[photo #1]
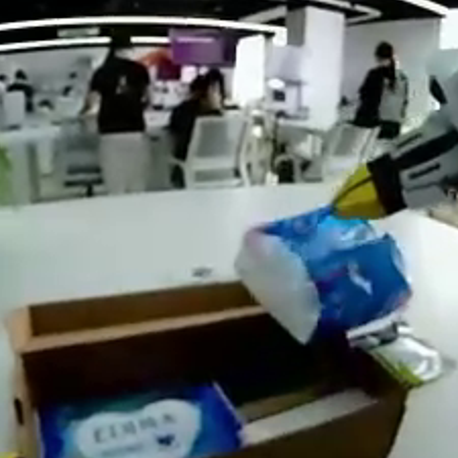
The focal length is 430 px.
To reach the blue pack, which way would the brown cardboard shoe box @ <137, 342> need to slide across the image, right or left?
Right.
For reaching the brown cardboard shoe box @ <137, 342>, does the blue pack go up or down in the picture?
Down.
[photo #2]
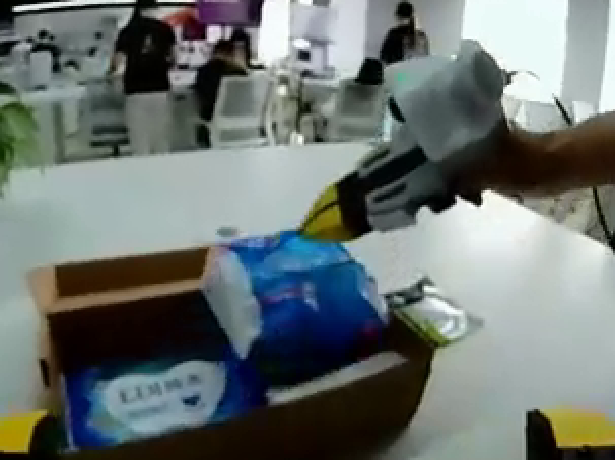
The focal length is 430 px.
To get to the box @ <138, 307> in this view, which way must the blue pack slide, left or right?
Left.
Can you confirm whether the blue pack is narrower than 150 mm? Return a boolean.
True
